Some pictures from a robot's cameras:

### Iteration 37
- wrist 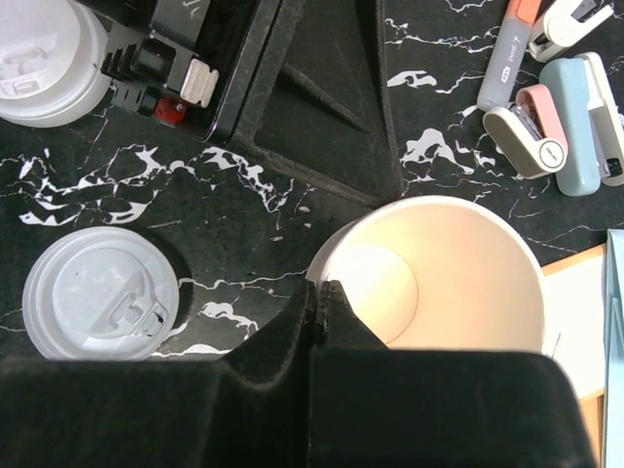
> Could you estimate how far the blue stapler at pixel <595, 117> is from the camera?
308 millimetres

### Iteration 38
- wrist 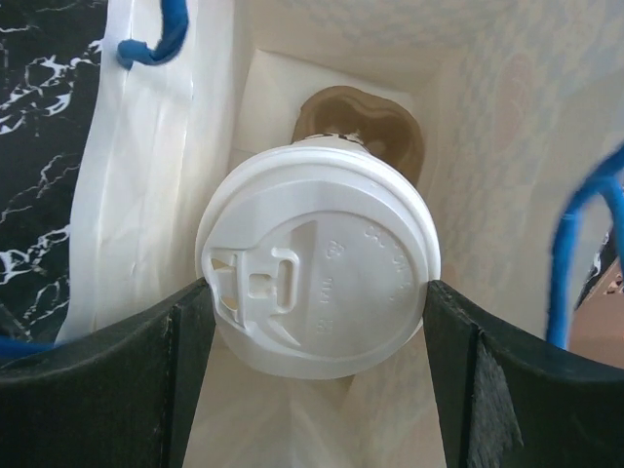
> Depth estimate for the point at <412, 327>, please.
148 millimetres
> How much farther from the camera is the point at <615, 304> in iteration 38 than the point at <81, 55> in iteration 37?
189 millimetres
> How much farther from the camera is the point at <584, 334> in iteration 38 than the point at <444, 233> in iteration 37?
282 millimetres
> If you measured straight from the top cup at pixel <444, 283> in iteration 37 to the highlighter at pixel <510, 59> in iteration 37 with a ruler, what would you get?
213 millimetres
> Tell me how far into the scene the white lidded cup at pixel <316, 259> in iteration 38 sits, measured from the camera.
139 millimetres
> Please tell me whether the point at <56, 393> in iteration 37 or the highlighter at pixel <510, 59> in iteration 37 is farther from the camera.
the highlighter at pixel <510, 59> in iteration 37
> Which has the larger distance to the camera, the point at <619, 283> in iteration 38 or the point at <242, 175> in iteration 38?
the point at <619, 283> in iteration 38
